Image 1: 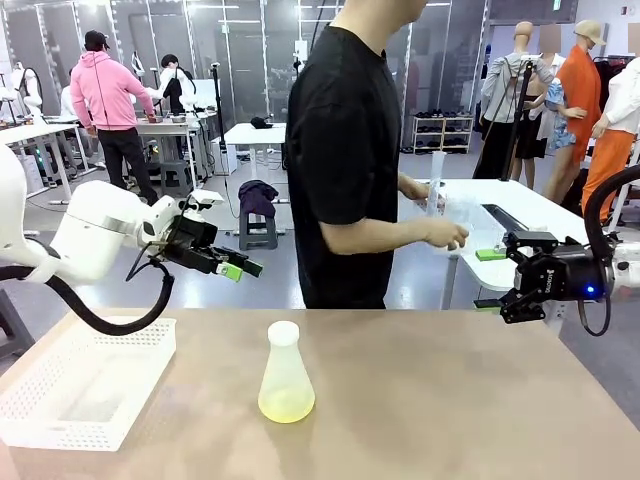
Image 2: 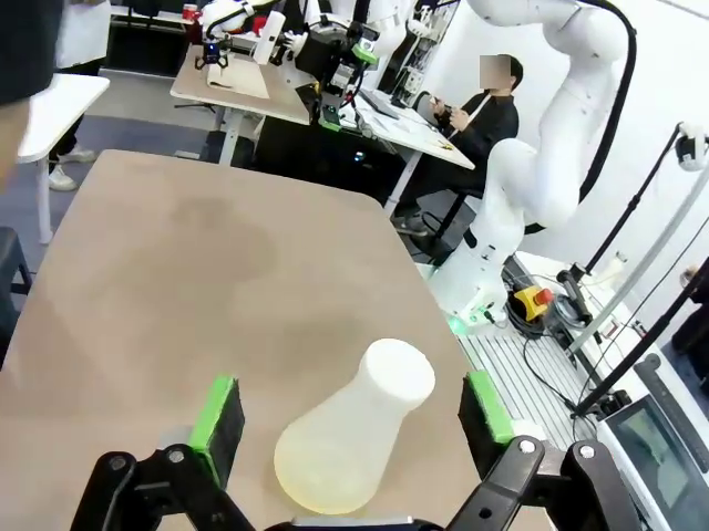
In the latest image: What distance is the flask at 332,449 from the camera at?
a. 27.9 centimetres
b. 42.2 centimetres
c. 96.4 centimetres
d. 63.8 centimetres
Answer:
a
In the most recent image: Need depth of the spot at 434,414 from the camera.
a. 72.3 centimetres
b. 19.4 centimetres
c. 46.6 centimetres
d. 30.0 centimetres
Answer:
c
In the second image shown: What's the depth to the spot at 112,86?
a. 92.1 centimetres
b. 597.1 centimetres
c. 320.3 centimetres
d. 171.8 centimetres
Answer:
c
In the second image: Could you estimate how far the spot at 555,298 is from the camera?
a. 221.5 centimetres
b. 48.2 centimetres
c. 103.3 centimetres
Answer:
c
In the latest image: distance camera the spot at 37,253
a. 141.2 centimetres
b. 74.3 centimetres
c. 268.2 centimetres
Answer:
a
